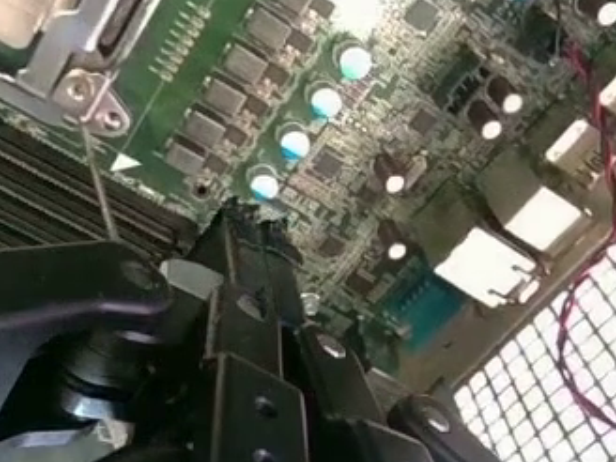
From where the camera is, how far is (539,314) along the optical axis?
0.670 feet

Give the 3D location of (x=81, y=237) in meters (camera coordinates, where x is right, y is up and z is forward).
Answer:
(-0.068, -0.002, 0.219)

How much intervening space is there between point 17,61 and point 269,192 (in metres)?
0.076

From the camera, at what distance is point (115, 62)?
0.192 metres

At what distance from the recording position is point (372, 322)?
246 mm

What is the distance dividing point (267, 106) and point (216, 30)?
0.079 ft

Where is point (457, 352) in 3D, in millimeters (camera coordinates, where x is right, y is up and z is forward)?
(42, -35, 222)

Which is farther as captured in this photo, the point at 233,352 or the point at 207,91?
the point at 207,91

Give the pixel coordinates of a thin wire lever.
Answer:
[102, 194]

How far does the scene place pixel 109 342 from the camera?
10.2 centimetres

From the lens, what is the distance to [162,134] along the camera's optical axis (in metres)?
0.207

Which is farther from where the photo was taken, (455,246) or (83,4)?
(455,246)

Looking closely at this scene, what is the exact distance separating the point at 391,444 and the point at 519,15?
0.139 meters

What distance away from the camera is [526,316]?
0.679 ft

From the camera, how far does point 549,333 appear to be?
19.8 centimetres

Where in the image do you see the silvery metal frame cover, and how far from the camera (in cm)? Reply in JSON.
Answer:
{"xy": [106, 2], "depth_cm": 18.3}

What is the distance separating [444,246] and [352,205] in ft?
0.103

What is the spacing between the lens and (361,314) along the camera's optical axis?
0.245 meters

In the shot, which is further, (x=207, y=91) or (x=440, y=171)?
(x=440, y=171)
